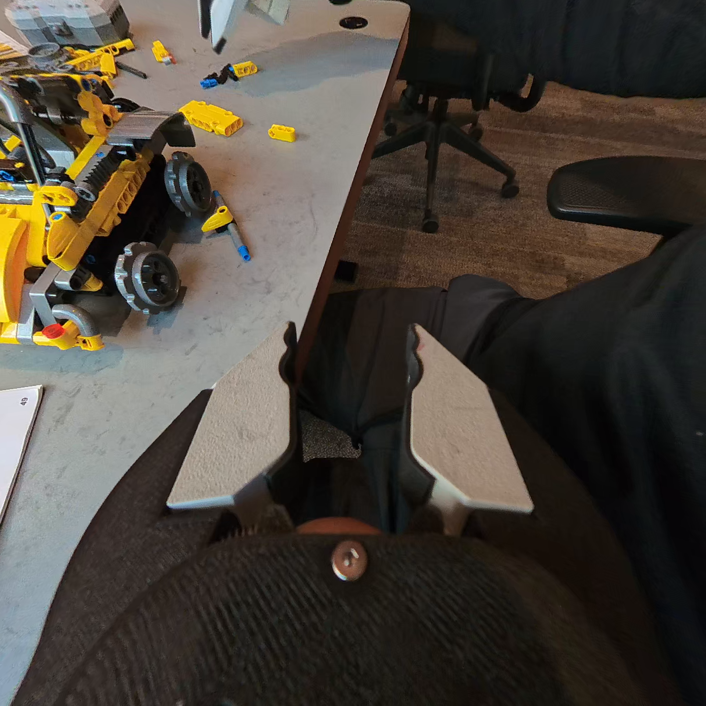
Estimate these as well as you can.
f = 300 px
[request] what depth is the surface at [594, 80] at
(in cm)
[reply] 28.2
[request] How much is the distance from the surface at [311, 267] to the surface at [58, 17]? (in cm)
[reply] 41.3
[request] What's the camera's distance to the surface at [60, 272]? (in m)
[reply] 0.149
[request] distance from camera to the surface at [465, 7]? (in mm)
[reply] 285
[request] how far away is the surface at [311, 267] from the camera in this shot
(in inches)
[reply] 7.9
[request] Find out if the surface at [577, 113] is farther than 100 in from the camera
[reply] no
